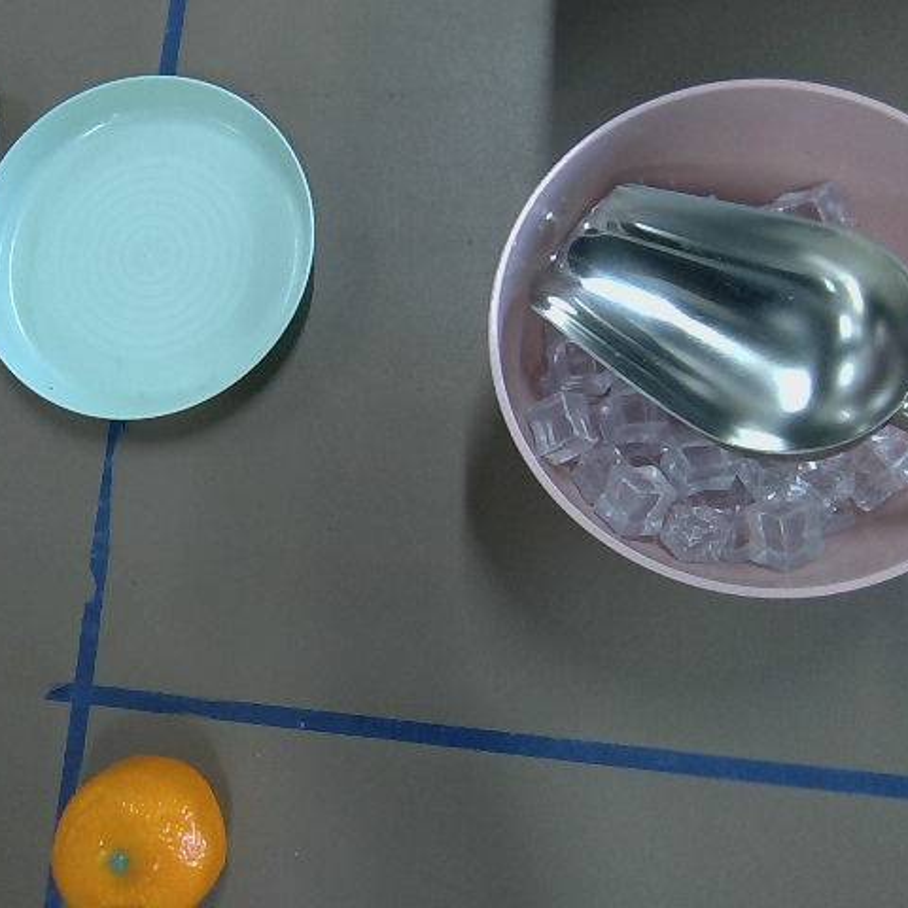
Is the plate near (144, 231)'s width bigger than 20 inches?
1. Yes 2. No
2. No
